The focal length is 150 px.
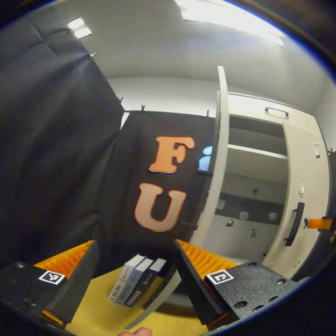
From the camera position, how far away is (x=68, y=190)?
567mm

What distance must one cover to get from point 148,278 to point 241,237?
18.49 inches

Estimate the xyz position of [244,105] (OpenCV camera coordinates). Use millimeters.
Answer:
(351, -302, 538)

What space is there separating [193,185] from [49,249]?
0.881 metres

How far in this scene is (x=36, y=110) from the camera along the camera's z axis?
0.330 meters

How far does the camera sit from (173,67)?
177.1cm

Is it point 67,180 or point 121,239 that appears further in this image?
point 121,239

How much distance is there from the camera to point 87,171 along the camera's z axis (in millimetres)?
714

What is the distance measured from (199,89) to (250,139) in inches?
59.59

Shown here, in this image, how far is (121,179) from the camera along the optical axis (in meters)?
0.919

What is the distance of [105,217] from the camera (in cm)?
81.8

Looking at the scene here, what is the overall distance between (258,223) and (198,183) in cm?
45.6

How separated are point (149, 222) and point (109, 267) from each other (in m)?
0.548

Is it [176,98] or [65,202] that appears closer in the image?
[65,202]

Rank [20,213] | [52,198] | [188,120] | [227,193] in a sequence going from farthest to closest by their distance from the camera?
[188,120], [227,193], [52,198], [20,213]

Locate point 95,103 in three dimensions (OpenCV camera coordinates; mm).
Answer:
(-386, -419, 690)

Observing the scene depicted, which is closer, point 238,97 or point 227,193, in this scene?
point 238,97

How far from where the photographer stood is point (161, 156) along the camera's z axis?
0.988 metres

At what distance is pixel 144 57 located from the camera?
1.625m

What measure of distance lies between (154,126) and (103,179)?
23.55 inches

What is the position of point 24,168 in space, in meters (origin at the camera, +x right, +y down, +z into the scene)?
(-0.472, 0.000, 0.323)

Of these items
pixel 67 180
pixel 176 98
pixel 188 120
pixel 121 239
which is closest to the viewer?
pixel 67 180

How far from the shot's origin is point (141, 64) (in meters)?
1.802
